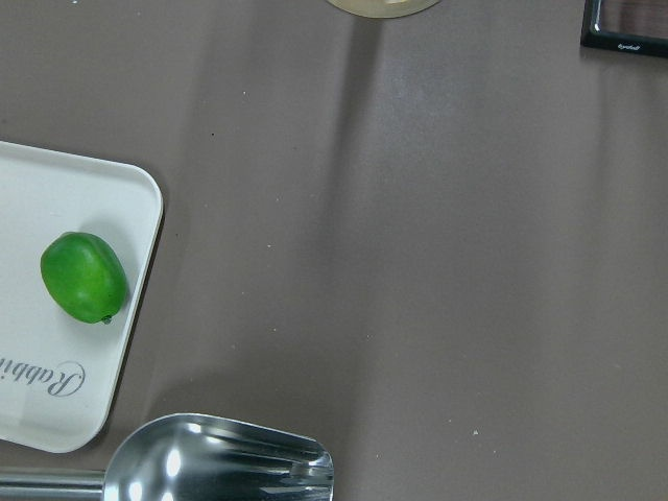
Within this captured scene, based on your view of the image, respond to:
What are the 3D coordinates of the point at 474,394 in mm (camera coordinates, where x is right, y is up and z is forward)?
(100, -104, 347)

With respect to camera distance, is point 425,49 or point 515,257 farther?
point 425,49

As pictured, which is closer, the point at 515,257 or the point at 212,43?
the point at 515,257

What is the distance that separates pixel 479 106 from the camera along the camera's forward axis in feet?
1.255

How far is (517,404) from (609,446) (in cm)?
6.7

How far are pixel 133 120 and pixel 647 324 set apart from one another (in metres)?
0.429

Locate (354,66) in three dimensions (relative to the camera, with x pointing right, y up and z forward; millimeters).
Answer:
(16, 150, 397)

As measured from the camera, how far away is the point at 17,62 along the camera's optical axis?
42.2 cm

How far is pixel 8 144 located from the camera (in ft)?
1.318

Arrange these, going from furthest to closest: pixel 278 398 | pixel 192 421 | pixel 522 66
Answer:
pixel 522 66, pixel 278 398, pixel 192 421

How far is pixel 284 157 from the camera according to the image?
388mm

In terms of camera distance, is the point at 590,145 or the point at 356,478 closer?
the point at 356,478

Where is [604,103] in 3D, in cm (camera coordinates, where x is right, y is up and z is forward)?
(21.0, 11.3, 37.5)

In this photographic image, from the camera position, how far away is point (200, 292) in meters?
0.375

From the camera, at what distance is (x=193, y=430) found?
0.329 m

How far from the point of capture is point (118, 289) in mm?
350

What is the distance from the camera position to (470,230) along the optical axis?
36.7 cm

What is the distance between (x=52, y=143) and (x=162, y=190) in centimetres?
10.8

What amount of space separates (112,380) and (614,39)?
1.518 ft

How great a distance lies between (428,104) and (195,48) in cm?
20.3

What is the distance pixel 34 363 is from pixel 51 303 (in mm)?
48

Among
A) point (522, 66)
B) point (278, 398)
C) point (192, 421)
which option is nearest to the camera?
point (192, 421)

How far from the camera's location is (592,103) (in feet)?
1.233
